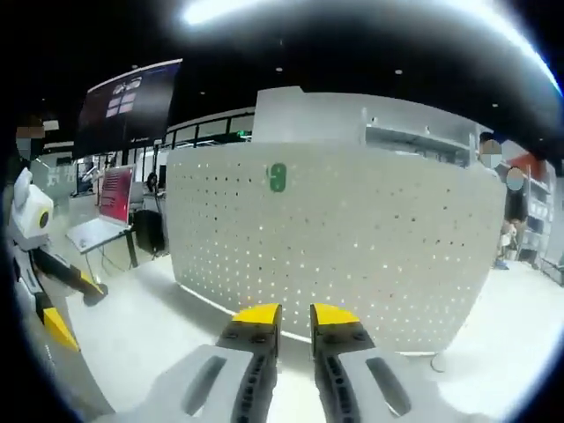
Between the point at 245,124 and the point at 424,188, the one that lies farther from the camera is the point at 245,124.
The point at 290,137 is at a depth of 2.70 m.
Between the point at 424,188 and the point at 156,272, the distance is 0.72 m.
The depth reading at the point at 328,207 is 0.26 m.
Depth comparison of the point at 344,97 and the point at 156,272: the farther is the point at 344,97.
